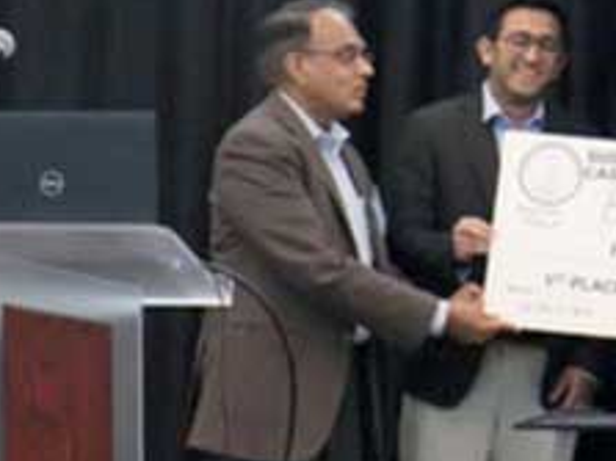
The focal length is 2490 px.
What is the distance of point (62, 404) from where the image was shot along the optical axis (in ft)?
10.6

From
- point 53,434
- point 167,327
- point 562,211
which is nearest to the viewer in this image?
point 53,434

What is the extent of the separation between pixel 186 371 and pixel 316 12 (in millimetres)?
1137

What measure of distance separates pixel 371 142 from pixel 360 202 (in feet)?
2.24

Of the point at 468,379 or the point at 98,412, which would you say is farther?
the point at 468,379

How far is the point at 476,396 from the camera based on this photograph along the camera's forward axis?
5.12 metres

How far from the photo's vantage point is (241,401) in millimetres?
4745

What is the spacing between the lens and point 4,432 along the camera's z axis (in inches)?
122

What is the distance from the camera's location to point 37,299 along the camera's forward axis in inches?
127

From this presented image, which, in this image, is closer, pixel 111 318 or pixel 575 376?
pixel 111 318

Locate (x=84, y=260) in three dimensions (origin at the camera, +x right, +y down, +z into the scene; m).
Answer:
(-0.29, 0.04, 3.25)

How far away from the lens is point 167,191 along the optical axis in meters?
5.70

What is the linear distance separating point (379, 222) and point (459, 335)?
345 mm

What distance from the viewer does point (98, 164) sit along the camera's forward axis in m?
3.24

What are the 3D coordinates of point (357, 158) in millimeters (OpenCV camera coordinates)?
(102, -147, 5106)

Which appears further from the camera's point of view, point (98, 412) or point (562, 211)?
point (562, 211)

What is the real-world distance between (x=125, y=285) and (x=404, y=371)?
1.75m

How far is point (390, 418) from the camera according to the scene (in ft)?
17.7

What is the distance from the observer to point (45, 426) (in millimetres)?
3180

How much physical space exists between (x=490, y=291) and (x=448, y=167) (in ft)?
1.24

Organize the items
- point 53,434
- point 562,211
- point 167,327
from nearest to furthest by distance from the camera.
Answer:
point 53,434
point 562,211
point 167,327

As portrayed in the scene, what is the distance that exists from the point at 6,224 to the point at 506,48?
2.27m

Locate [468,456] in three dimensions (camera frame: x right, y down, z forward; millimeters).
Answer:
(329, 466, 5107)
